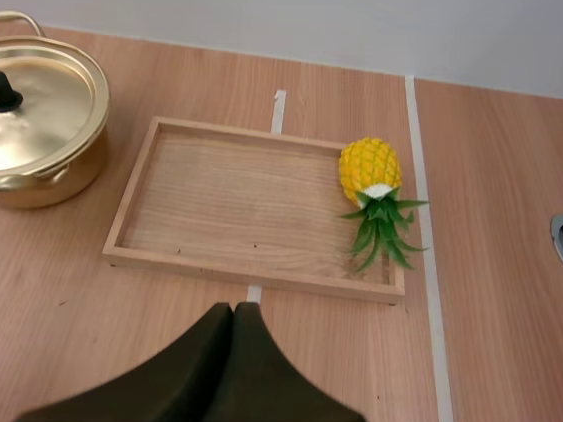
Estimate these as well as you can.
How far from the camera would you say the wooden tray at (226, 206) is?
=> The wooden tray at (226, 206) sits about 378 millimeters away.
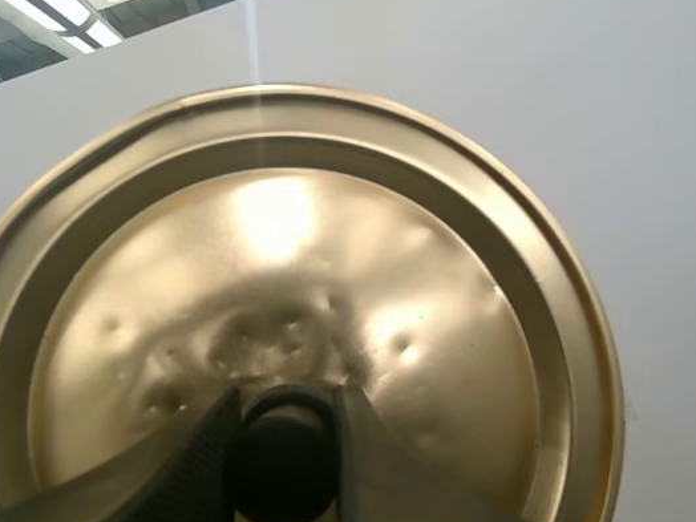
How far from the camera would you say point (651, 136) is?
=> Point (651, 136) sits about 295 millimeters away.
